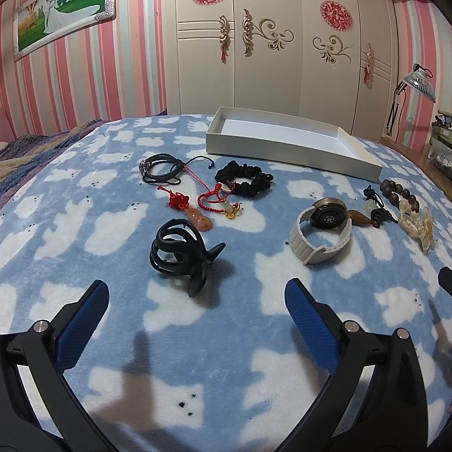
**The black scrunchie: how wide?**
~6.8 cm

**Which of the two, the white tray or the black scrunchie, is further from the camera?**
the white tray

